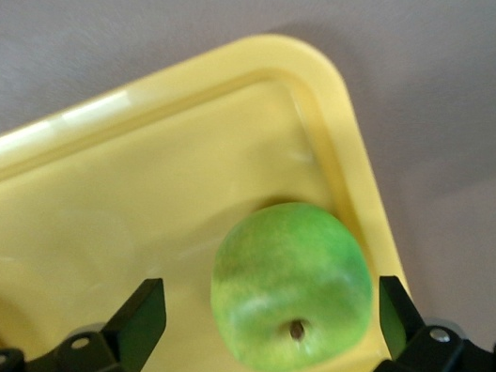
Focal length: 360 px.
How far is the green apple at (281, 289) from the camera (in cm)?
17.2
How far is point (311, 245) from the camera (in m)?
0.167
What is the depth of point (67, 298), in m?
0.232
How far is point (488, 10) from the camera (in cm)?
18.5
